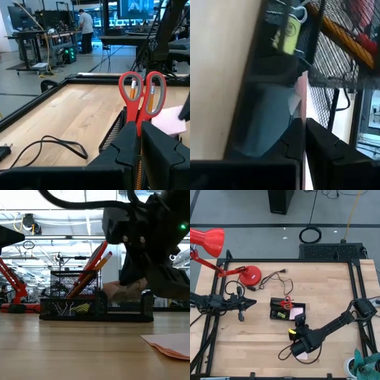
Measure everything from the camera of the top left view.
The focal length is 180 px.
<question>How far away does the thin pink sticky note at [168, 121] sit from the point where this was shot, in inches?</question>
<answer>12.4 inches.</answer>
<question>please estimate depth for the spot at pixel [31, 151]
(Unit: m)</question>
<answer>0.388 meters.</answer>
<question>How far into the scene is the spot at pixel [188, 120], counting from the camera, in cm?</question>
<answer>30.7 centimeters.</answer>
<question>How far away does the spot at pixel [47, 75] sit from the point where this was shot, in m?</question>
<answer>3.945 meters.</answer>
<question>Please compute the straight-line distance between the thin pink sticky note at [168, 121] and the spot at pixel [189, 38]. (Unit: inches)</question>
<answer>45.8 inches.</answer>
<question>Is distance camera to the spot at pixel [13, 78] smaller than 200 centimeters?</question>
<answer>No.</answer>
